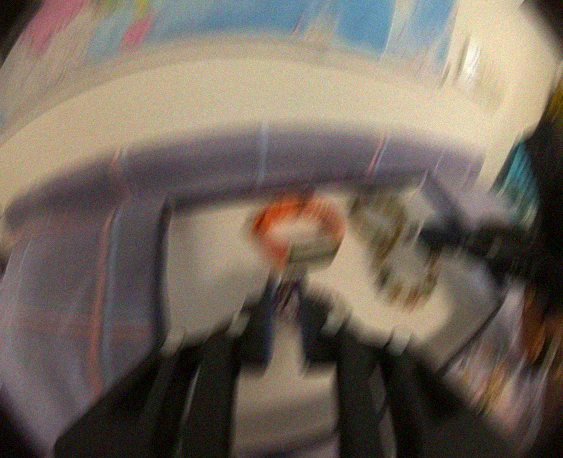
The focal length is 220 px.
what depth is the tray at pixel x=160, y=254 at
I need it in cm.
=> 13.5
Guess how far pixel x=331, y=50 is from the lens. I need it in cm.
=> 17.5
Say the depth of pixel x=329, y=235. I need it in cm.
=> 18.8
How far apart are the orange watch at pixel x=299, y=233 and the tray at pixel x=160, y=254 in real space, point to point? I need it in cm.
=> 11.4
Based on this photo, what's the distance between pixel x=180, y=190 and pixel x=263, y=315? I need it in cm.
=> 19.3
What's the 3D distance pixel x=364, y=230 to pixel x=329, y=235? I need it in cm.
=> 3.4
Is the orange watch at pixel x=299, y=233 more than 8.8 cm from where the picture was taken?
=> Yes
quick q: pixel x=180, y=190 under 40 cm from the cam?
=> Yes
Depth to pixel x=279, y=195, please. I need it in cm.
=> 18.9
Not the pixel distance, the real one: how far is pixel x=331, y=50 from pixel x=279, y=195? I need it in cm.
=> 17.6
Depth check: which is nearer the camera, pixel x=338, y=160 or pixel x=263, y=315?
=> pixel x=263, y=315
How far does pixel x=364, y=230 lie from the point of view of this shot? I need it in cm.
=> 19.0
